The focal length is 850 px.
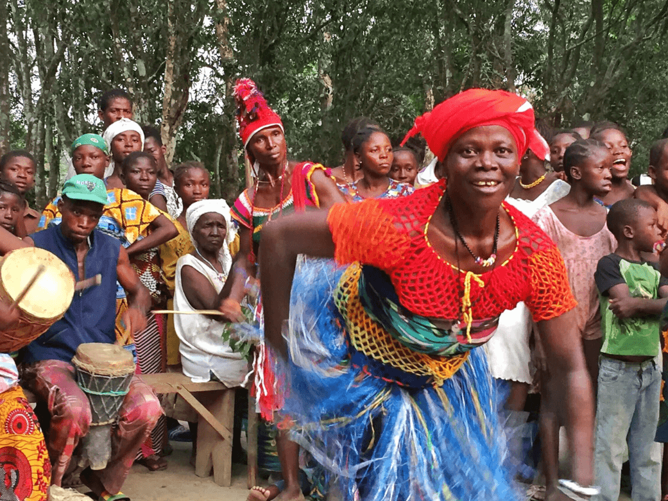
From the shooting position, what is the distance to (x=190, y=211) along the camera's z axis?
235 inches

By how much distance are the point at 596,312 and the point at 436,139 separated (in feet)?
10.3

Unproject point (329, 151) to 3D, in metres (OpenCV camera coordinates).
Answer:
(-0.09, -1.88, 16.05)

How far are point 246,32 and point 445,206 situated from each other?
1390 cm

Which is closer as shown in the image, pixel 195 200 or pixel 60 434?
pixel 60 434

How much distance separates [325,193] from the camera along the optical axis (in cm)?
479

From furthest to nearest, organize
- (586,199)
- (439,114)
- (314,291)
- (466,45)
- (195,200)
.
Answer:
1. (466,45)
2. (195,200)
3. (586,199)
4. (314,291)
5. (439,114)

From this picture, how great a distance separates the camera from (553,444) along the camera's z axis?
2890 mm

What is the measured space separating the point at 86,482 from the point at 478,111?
12.4 ft

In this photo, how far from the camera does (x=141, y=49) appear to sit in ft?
41.4

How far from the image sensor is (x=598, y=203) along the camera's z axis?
18.1ft

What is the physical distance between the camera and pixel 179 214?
269 inches

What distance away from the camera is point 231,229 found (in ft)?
20.6

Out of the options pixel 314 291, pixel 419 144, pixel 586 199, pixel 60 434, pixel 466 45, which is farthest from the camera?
pixel 466 45

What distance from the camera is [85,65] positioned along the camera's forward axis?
14.0 meters

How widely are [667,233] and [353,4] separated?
1197cm

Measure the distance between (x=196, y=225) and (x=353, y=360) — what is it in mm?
3289

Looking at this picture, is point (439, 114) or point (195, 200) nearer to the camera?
point (439, 114)

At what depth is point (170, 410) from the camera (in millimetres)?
5907

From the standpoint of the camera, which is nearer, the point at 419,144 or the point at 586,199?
the point at 586,199

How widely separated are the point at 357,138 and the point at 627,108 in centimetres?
1431

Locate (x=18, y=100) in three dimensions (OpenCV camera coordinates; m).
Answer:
(-7.43, -3.53, 19.78)

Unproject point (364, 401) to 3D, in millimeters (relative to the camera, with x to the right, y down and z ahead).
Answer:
(99, 487, 2738)
